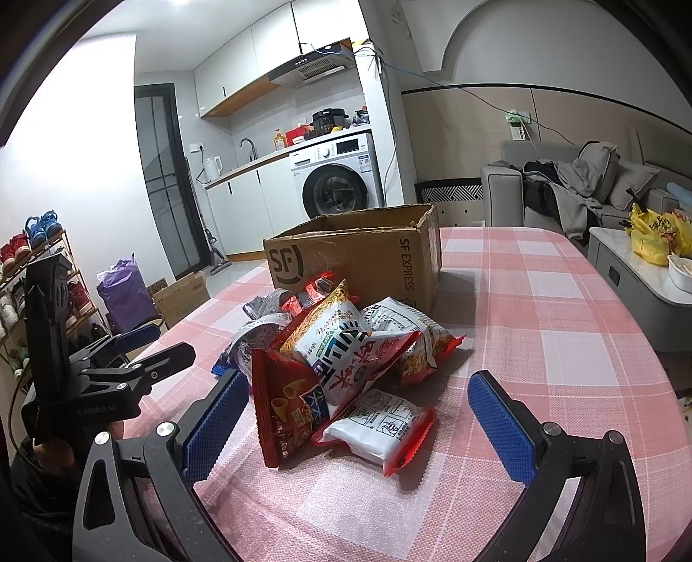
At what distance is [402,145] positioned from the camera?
1.808 metres

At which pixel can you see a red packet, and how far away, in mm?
[281,410], 175 mm

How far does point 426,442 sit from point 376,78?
2143 mm

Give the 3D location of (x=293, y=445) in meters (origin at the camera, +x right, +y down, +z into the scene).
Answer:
(-0.052, 0.117, 0.185)

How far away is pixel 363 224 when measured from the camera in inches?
17.87

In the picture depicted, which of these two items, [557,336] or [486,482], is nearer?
[486,482]

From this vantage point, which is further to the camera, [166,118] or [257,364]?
[166,118]

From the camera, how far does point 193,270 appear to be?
2567 mm

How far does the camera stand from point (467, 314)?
319 mm

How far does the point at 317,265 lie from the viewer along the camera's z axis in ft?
1.080

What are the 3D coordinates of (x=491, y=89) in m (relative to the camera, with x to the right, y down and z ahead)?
(1.106, -1.749, 1.479)

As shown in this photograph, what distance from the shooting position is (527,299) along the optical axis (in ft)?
1.029

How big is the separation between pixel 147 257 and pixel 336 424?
2.015 meters

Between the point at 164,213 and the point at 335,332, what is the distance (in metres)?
2.981

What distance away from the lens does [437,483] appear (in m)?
0.147

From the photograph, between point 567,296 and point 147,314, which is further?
point 147,314

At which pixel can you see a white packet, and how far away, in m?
[380, 428], 0.171 m

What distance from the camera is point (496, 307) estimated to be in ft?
1.039

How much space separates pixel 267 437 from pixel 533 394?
0.733 ft
